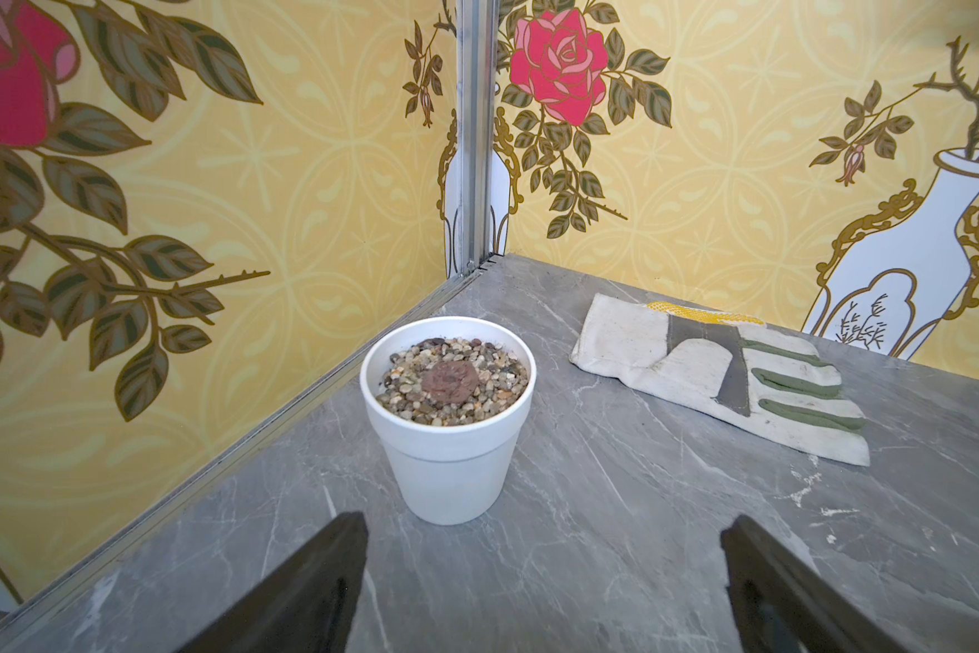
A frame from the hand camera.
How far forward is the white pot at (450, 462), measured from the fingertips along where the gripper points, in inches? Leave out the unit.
2.8

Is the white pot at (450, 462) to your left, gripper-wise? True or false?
true

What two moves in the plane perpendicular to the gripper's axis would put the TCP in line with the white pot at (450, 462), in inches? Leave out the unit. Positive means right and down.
-1.6, 1.9

